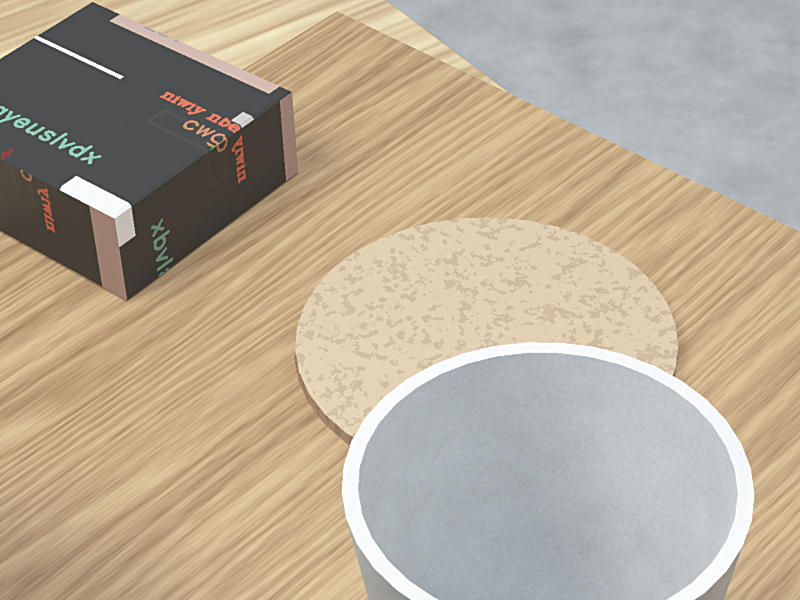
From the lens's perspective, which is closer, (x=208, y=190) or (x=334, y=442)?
(x=334, y=442)

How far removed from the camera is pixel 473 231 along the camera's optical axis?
565 millimetres

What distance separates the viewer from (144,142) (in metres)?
0.557

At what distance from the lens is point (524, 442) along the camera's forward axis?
41.8cm

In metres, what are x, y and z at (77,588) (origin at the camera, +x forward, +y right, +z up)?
(0.474, -0.077, -0.069)

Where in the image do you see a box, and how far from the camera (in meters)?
(132,146), 0.555 meters

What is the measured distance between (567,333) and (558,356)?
126mm

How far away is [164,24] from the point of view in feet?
2.173

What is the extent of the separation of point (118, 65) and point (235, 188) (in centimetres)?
5.3

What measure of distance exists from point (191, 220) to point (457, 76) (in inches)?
4.53

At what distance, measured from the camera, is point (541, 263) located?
55.4 centimetres

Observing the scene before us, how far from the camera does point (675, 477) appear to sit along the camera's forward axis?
1.327 ft

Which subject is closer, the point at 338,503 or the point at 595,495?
the point at 595,495

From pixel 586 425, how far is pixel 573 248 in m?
0.151

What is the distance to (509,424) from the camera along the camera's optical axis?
16.34 inches

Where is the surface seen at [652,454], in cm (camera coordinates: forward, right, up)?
(40.8, 5.2, -3.2)

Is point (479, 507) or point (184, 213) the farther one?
point (184, 213)

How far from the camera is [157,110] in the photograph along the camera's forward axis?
1.863ft
